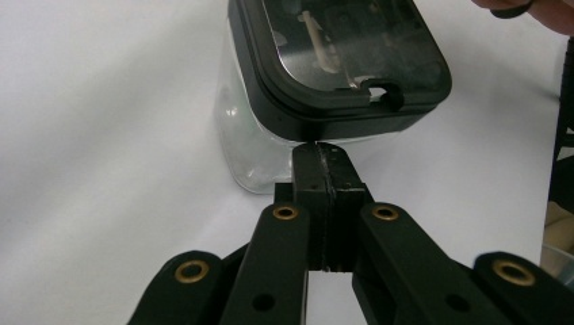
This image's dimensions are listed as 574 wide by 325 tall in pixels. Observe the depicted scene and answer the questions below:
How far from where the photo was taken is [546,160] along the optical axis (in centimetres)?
24.3

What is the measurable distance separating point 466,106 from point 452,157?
0.183 feet

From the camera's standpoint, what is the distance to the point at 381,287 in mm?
69

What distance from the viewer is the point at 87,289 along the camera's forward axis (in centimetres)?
12.4

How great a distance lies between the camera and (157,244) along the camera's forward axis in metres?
0.138

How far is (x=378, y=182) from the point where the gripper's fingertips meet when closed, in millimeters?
91

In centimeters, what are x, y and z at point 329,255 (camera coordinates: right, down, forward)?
(1.2, 2.7, 8.5)

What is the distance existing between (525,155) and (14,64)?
0.349 m

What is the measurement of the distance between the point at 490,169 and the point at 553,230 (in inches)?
4.25

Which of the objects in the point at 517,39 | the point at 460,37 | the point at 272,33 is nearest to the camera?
the point at 272,33

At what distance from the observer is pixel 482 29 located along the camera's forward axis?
11.20 inches

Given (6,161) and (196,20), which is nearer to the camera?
(6,161)

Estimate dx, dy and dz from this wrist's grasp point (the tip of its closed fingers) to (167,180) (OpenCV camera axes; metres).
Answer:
(-0.071, 0.007, 0.038)

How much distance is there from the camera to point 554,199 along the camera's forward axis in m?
0.279

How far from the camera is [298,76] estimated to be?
8.8 centimetres

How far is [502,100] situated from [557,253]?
128 mm

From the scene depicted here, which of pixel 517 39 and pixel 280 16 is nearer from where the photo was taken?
pixel 280 16

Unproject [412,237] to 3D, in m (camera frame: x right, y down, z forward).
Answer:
(0.028, 0.017, 0.065)

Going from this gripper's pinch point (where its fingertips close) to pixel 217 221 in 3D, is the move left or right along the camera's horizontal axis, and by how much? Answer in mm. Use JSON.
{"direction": "left", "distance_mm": 45}

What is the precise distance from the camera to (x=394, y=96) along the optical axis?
0.094 metres

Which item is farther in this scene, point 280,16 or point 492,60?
point 492,60

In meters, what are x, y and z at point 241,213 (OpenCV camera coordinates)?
(-0.024, 0.027, 0.154)

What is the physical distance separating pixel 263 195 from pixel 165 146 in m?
0.058

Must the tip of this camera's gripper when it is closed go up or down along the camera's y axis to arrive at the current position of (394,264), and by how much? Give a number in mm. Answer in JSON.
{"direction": "down", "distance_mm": 18}

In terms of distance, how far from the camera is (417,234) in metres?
0.066

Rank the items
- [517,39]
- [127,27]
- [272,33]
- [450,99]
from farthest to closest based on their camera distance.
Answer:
[517,39]
[450,99]
[127,27]
[272,33]

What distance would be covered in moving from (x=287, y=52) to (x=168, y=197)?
0.097 meters
